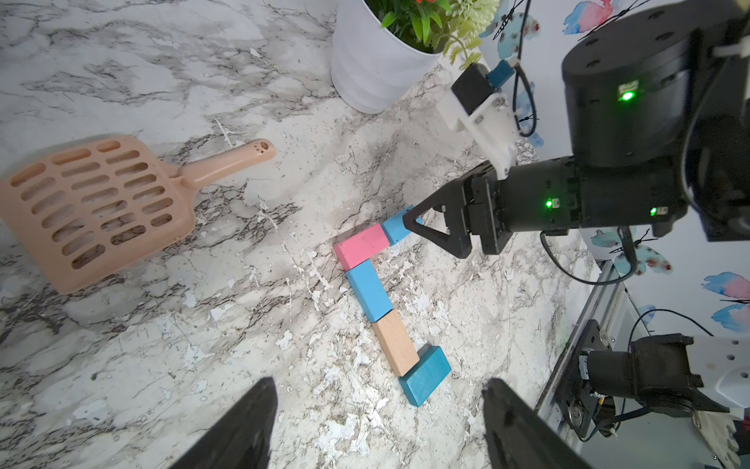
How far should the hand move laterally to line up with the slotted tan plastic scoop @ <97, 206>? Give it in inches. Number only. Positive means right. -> -8.0
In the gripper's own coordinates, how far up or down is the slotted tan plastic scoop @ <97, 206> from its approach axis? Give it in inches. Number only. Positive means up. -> +0.9
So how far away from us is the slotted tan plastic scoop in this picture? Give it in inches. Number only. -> 7.4
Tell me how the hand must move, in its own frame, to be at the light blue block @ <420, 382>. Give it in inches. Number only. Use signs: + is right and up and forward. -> (+1.8, -6.6, +4.9)
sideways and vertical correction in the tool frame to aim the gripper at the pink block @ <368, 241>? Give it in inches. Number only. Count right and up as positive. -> (-0.4, -2.0)
